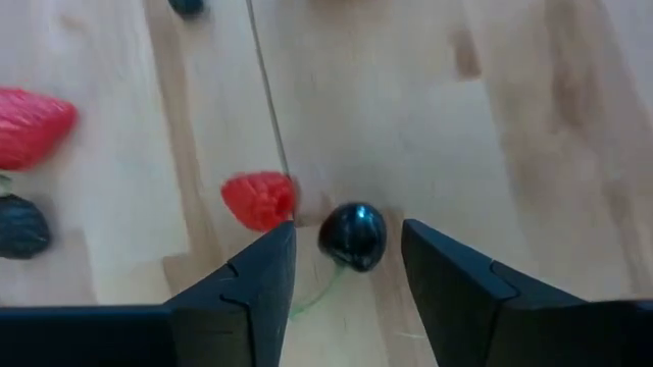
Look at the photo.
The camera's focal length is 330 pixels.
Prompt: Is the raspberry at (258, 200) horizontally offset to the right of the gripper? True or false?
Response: False

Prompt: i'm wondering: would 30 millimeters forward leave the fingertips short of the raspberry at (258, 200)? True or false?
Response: False

